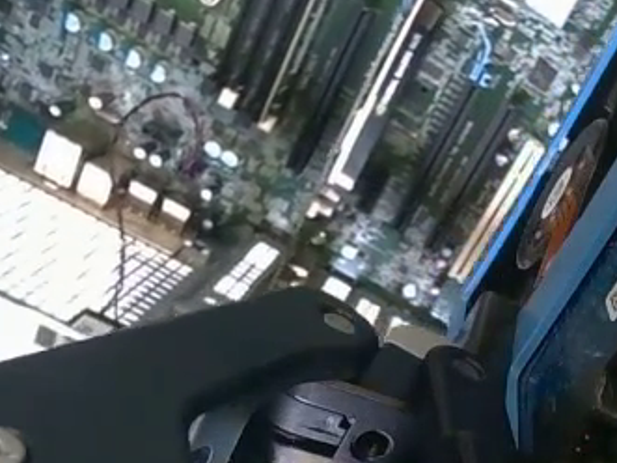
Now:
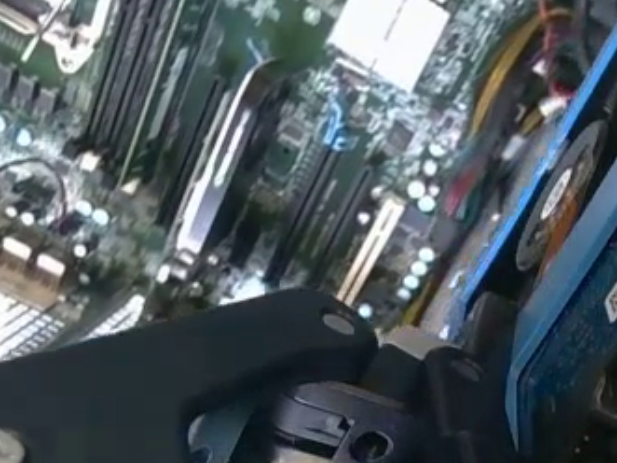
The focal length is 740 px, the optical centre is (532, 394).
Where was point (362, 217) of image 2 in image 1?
[500, 159]
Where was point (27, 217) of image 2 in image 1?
[155, 159]
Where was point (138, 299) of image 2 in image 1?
[262, 247]
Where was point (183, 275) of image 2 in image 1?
[329, 213]
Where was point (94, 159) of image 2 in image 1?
[232, 96]
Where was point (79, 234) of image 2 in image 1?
[203, 177]
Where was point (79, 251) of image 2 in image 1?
[205, 194]
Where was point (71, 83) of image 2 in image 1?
[210, 16]
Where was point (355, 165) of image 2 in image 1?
[494, 105]
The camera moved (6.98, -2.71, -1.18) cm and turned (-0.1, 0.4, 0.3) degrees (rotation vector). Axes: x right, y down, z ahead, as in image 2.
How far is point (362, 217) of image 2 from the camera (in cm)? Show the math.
Match in image 1: (500, 159)
Lens distortion: small
Corrected for the turn = (500, 159) rotated by (0.1, -0.4, -0.3) degrees = (494, 158)
Shift in x = 494 − 362 = 132 px
Pixels from centre = 494 − 532 = -38 px
Depth = (focal length × move right − pixels from centre × move ahead) ÷ shift = (740 × 6.98 − (-38) × (-1.18)) ÷ 132 = (5165.2 − 44.84) ÷ 132 = 5120.36 ÷ 132 = 38.8 cm
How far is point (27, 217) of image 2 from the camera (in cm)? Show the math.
Match in image 1: (155, 159)
Lens distortion: too large to triangulate
Estimated depth ≈ 38.3 cm
